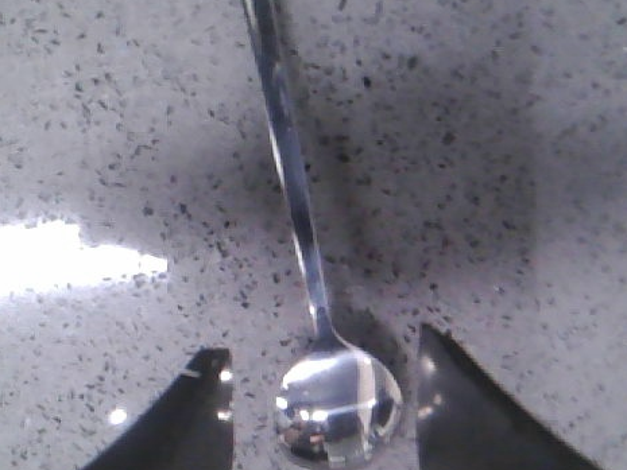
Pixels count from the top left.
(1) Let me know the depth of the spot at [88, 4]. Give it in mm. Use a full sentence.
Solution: From the viewpoint of this photo, the spot at [88, 4] is 162 millimeters away.
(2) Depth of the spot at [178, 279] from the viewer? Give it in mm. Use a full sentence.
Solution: Relative to the camera, the spot at [178, 279] sits at a depth of 180 millimeters.
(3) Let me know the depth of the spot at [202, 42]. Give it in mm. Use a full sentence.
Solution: The estimated depth of the spot at [202, 42] from the camera is 167 millimeters.
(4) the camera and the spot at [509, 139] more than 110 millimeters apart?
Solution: yes
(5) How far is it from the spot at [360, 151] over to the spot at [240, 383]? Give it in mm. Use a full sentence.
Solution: The spot at [360, 151] and the spot at [240, 383] sit about 73 millimeters from each other.
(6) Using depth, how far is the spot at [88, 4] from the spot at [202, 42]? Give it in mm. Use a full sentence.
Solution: distance from the spot at [88, 4] to the spot at [202, 42] is roughly 29 millimeters
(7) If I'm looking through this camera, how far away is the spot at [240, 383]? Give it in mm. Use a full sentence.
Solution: Seen from the camera, the spot at [240, 383] lies at a depth of 190 millimeters.
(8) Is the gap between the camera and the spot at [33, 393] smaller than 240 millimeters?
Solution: yes
